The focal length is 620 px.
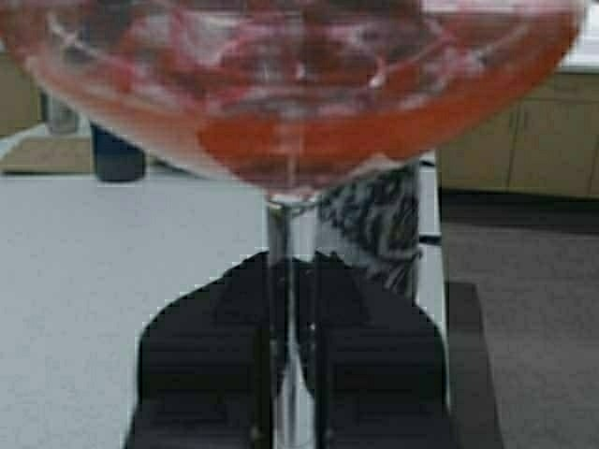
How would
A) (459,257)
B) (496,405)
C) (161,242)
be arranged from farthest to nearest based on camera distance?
(459,257) > (496,405) > (161,242)

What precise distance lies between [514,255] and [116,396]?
2.57 m

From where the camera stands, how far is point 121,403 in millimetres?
515

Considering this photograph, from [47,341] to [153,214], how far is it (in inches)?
13.47

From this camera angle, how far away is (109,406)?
1.679ft

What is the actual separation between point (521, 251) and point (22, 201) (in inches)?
94.67

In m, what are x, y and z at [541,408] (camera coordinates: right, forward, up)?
(0.717, 1.845, -0.496)

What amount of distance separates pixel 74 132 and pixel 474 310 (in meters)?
1.63

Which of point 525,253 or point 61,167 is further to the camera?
point 525,253

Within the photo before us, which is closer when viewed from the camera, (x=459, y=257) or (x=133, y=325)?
(x=133, y=325)

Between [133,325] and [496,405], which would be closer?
[133,325]

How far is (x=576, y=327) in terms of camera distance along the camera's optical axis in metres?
2.26

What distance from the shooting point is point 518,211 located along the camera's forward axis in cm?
333.7

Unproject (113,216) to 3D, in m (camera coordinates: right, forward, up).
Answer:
(-0.274, 0.908, 0.038)

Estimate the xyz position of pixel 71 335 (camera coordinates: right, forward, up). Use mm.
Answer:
(-226, 611, -92)

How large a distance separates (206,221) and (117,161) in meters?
0.24

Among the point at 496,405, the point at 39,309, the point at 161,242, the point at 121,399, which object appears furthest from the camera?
the point at 496,405

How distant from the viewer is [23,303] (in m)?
0.67

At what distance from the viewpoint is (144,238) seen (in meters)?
0.83

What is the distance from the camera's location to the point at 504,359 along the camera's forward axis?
207.3cm

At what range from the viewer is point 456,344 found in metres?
2.15

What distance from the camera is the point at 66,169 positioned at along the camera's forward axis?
1.09 metres

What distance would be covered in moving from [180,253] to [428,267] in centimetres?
31.0
